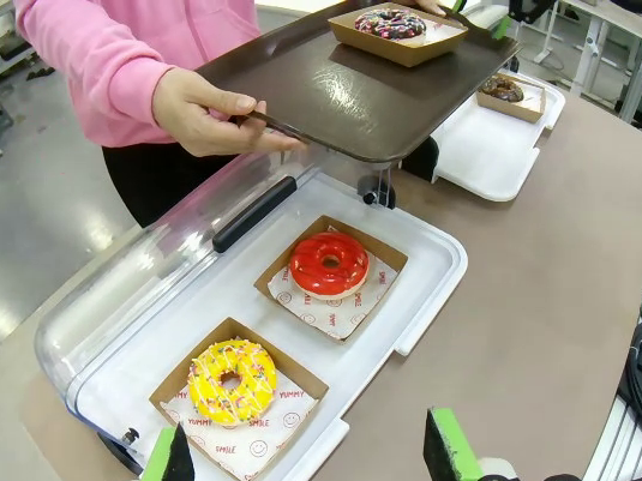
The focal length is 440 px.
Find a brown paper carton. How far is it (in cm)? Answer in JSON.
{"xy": [443, 36], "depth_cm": 46.1}
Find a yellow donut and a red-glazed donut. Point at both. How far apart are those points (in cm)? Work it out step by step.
Yellow donut: at (240, 359), depth ≈ 44.5 cm
Red-glazed donut: at (328, 263), depth ≈ 51.7 cm
Gap in the image plane ≈ 14.2 cm
Depth gap = 51.7 − 44.5 = 7.2 cm
Distance = √(gap in the image plane² + depth gap²) = √(14.2² + 7.2²) = 15.9 cm
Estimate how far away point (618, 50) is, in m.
2.80
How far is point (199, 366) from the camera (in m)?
0.44
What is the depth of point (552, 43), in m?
2.76
